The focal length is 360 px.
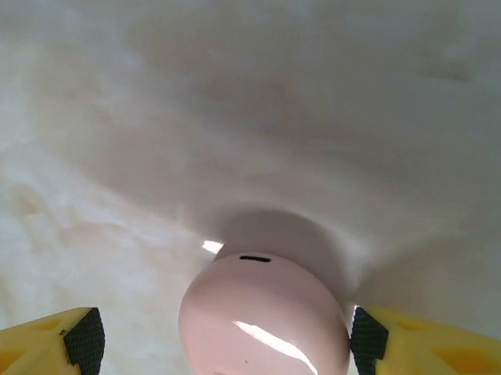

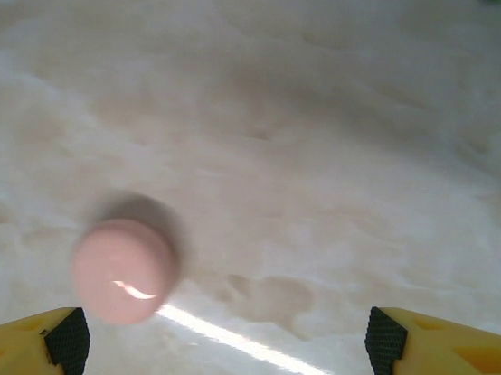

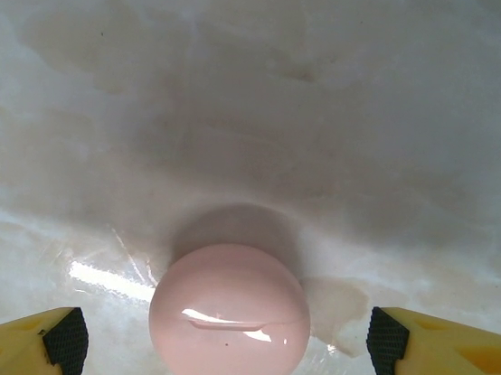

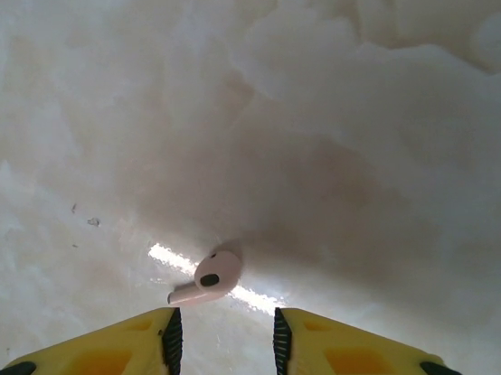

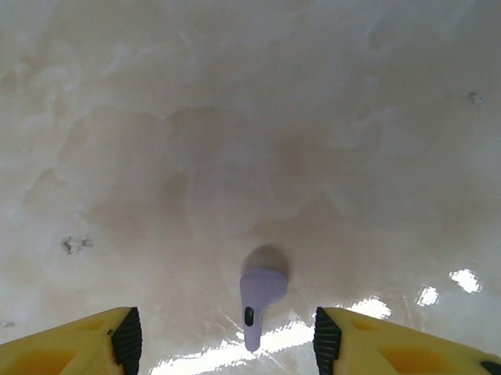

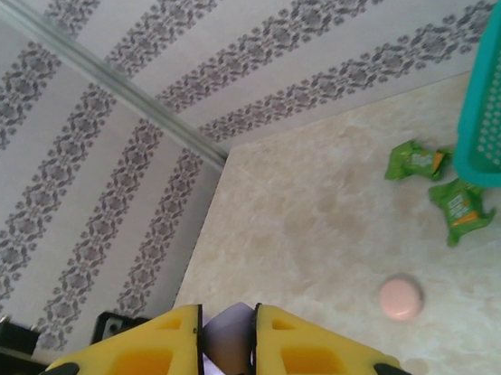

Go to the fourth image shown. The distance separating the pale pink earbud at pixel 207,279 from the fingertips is 20 mm.
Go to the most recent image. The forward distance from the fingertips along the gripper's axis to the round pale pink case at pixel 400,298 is 249 mm.
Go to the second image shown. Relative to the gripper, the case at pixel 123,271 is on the left.
